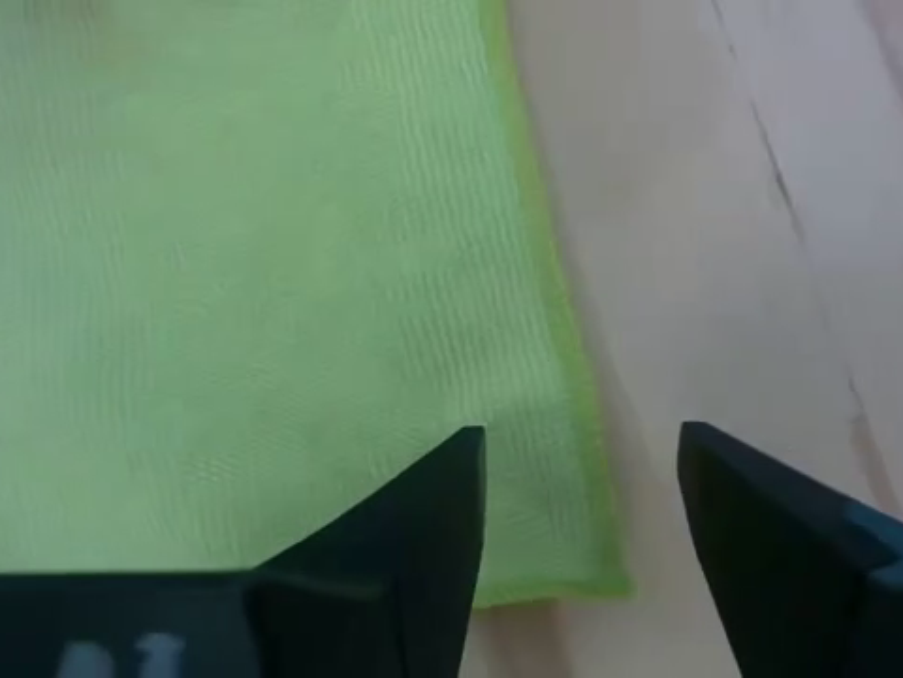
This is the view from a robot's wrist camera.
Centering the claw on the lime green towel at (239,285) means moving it 7.0cm left and 2.3cm up.
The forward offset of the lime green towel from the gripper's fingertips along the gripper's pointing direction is 2.8cm.
